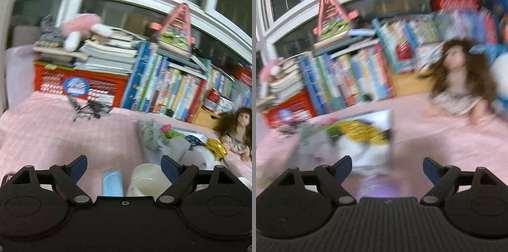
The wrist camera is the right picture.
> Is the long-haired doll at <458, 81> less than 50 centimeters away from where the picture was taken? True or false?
True.
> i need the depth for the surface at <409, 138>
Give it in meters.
About 0.352 meters.
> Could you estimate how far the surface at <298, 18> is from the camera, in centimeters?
That's 54.2 centimeters.
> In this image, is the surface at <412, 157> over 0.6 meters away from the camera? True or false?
False.
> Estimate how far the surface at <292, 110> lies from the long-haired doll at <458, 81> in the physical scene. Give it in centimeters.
Estimated: 71.1 centimeters.
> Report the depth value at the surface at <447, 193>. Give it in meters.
The surface at <447, 193> sits about 0.061 meters away.
